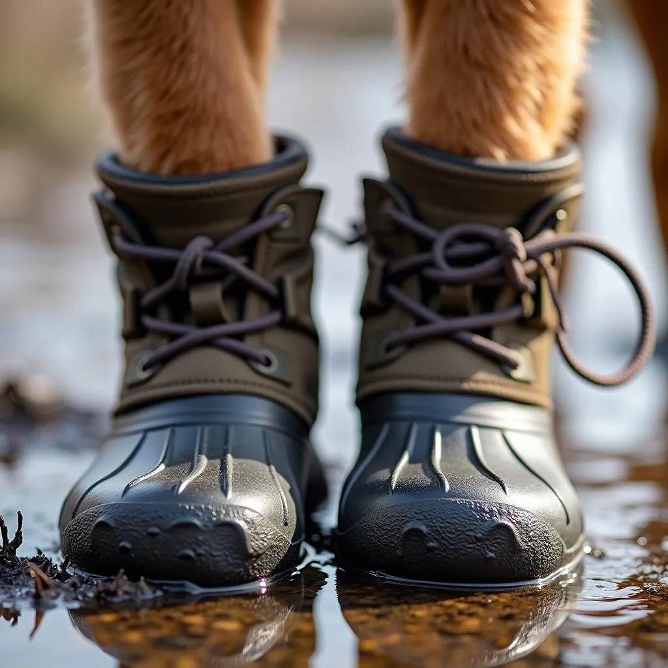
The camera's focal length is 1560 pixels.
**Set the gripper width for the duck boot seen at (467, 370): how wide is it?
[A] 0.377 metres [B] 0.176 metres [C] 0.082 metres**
[C]

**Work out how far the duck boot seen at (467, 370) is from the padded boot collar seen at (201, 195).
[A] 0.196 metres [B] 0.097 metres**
[B]

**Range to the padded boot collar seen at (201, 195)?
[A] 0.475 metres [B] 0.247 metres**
[A]

